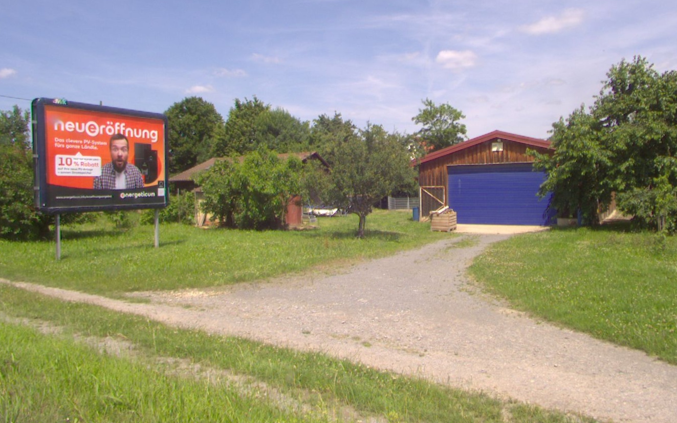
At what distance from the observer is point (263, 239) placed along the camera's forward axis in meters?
18.4

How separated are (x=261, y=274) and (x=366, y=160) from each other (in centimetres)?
846

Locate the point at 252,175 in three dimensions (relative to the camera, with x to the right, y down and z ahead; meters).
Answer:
(-3.58, -1.45, 21.12)

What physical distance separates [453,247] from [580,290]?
9.13 m

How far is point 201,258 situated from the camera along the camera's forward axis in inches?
540

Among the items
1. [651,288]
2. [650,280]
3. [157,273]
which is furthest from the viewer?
[157,273]

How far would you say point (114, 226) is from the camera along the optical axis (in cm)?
2423

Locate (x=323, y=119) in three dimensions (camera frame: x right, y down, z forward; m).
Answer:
(-1.87, -11.36, 64.05)

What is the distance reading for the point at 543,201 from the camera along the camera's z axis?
84.9ft

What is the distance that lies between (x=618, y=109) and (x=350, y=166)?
11350 millimetres

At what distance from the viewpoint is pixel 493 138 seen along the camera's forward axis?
26.8 m

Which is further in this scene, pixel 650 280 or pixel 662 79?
pixel 662 79

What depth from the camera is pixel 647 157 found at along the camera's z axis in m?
20.6

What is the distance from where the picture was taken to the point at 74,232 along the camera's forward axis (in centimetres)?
2118

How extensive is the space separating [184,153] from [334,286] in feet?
166

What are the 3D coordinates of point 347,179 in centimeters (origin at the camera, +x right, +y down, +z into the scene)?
(33, -109, 1794)

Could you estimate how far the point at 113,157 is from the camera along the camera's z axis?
14662mm

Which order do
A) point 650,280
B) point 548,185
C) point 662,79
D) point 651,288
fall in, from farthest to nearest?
point 548,185
point 662,79
point 650,280
point 651,288

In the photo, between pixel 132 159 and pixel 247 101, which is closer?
pixel 132 159

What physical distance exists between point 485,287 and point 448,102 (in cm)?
5379

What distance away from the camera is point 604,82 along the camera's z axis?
20.9 metres

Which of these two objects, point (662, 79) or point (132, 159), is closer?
point (132, 159)

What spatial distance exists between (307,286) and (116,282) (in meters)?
3.91
